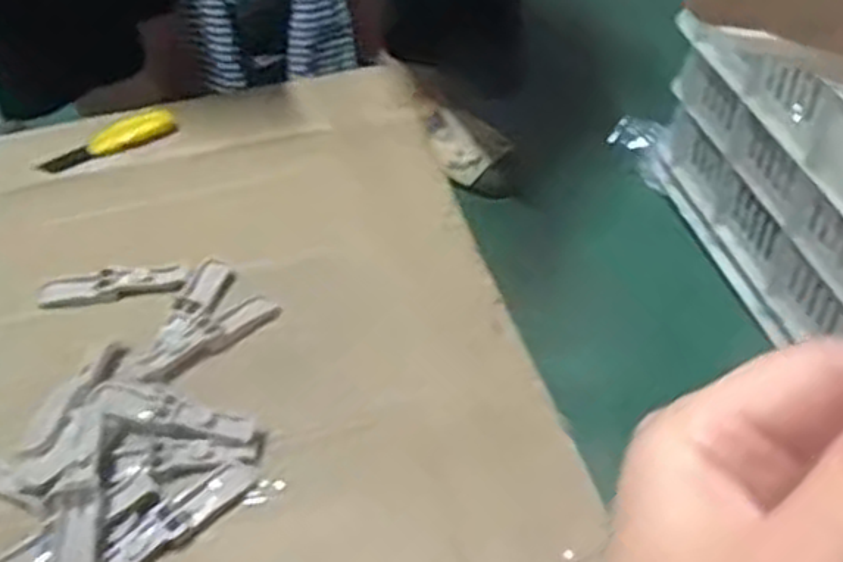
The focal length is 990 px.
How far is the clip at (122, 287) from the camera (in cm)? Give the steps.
Edge pixels: (37, 295), (190, 273)
Real span across the view ≈ 10.1 cm
Span in pixels = √((190 − 37)² + (295 − 273)²) = 155 px
Depth = focal length × real span / span in pixels = 990 × 10.1 / 155 = 64.5 cm
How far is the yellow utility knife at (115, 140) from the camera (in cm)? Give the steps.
Edge pixels: (38, 166), (176, 119)
Real span across the view ≈ 11.1 cm
Span in pixels = √((176 − 38)² + (166 − 119)²) = 146 px
Depth = focal length × real span / span in pixels = 990 × 11.1 / 146 = 75.3 cm
